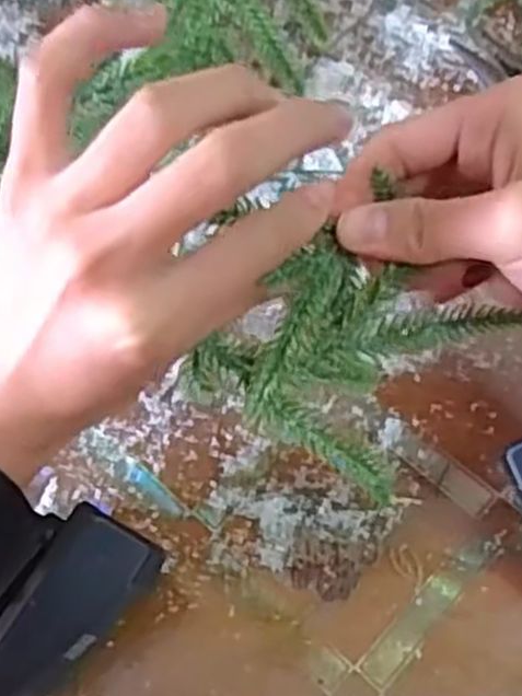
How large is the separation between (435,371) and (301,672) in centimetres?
12.5

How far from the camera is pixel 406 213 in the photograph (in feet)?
0.863

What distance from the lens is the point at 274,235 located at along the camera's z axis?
24.7 cm

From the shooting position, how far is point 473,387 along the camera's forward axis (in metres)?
0.329

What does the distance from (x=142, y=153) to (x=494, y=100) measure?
10.5 cm

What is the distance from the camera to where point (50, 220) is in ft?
0.767

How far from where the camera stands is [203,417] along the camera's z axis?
333mm

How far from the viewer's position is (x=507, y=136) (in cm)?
25.7

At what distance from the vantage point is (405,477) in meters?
0.311

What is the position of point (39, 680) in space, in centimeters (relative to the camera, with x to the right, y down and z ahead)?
(-7.1, 10.6, 26.4)

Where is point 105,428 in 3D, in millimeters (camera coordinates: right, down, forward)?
(-59, 32, 332)

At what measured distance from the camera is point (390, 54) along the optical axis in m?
0.423

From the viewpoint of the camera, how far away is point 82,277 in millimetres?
228

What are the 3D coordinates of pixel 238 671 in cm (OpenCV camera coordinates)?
(-0.8, 11.0, 28.1)
